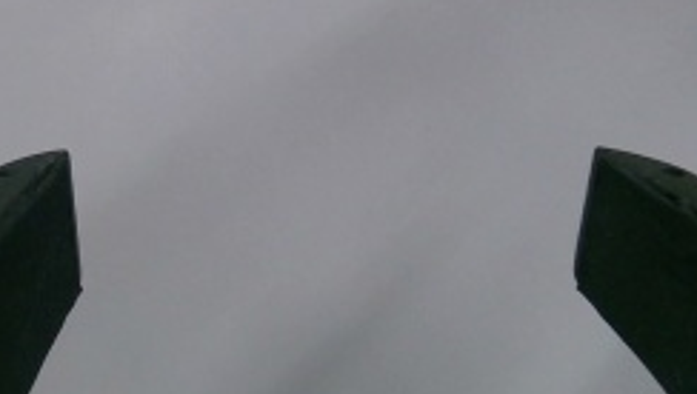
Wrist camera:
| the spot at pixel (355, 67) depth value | 8 inches. |
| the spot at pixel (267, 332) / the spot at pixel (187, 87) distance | 4 inches. |
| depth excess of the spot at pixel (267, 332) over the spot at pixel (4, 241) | 4 inches. |
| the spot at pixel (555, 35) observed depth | 8 inches. |
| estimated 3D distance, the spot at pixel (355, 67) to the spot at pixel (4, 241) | 6 inches. |
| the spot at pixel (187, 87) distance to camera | 8 inches. |
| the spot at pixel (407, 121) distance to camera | 8 inches. |
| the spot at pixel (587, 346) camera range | 6 inches. |
